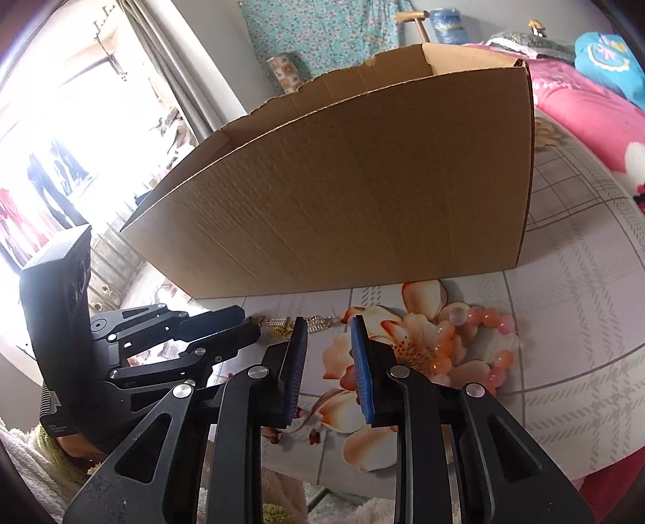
Prompt: depth check: pixel 359,221 beyond pixel 259,337?
Response: no

Prompt: depth check: pixel 257,390 beyond pixel 340,325?
Response: no

Prompt: depth check: pixel 246,186 beyond pixel 386,66?
Response: no

Prompt: Pixel 325,78 — depth (cm)? Roughly is fine.
Response: ~23cm

Prompt: Tell me how far it is between pixel 246,186 and pixel 325,78. Give it in cm. Roughly is fine.
Response: ~22cm

Prompt: Give the 3D distance separating pixel 340,325 and pixel 359,221. Give it in cm. Roughly is fine.
Response: ~7cm

Prompt: dist pixel 257,390 to pixel 386,66 (cm)? Roughly is fine.
Response: ~30cm

